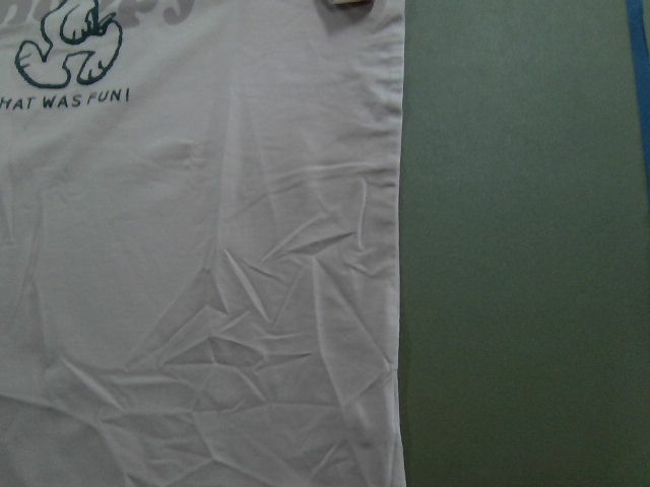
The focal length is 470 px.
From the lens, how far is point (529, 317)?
9.97 inches

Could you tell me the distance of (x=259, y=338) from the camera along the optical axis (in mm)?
271

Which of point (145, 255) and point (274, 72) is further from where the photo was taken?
point (274, 72)

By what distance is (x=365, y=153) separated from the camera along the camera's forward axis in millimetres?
292

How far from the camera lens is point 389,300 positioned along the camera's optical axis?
0.265 metres

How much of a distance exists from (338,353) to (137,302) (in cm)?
12.7

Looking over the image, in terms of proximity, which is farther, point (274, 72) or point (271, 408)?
point (274, 72)

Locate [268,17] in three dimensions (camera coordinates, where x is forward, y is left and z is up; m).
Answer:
(0.331, 0.041, 0.158)

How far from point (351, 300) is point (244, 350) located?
0.068 meters

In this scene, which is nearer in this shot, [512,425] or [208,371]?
[512,425]

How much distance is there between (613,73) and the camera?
28.4 cm

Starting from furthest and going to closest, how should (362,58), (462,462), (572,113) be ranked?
1. (362,58)
2. (572,113)
3. (462,462)

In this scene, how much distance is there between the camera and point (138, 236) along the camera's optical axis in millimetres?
299

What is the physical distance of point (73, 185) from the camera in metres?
0.315

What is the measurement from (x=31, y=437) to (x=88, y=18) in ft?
0.970

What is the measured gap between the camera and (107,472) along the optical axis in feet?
0.859

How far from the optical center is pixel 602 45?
0.290 meters

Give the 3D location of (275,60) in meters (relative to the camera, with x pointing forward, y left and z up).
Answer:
(0.321, 0.035, 0.124)

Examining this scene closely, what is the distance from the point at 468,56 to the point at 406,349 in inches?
7.47

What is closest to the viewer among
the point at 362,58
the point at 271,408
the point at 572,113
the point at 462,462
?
the point at 462,462

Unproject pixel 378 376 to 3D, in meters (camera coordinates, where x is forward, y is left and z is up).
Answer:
(0.254, -0.028, -0.073)

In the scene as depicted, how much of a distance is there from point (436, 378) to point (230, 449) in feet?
0.389

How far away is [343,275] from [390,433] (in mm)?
89
